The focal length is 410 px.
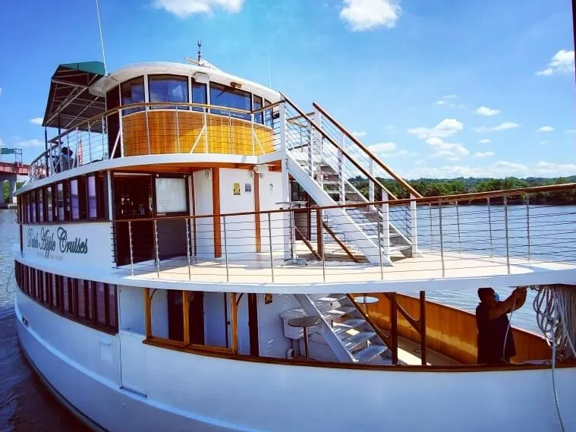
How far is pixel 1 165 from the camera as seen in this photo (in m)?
72.6

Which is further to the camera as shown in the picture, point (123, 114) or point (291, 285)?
point (123, 114)

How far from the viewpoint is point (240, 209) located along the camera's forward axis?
28.2 ft

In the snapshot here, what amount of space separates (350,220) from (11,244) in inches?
1682

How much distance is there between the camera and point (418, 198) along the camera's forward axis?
522 cm

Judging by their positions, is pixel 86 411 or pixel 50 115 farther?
pixel 50 115

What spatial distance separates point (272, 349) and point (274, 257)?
5.55ft

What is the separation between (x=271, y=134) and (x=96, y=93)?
14.0 feet

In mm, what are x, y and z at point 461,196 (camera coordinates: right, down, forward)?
(2167, -256, 5099)

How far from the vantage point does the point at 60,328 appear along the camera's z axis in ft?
28.9

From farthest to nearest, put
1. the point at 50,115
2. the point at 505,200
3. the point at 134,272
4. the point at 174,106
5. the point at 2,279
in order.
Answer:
the point at 2,279, the point at 50,115, the point at 174,106, the point at 134,272, the point at 505,200

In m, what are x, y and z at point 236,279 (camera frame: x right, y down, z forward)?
(-0.77, 0.93, 6.11)

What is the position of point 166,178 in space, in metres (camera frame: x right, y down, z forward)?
(-2.60, -0.81, 8.65)

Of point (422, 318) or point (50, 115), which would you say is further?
point (50, 115)

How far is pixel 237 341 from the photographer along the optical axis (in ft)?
21.9

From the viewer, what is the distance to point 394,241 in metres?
7.88

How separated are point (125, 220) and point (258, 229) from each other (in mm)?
2446

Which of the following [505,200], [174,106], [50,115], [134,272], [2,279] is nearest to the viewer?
[505,200]

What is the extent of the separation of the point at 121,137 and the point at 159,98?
1388 mm

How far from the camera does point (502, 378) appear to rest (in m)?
4.78

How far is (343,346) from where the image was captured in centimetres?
672

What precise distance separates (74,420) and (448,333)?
27.1 feet

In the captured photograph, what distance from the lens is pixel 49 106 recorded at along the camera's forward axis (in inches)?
442
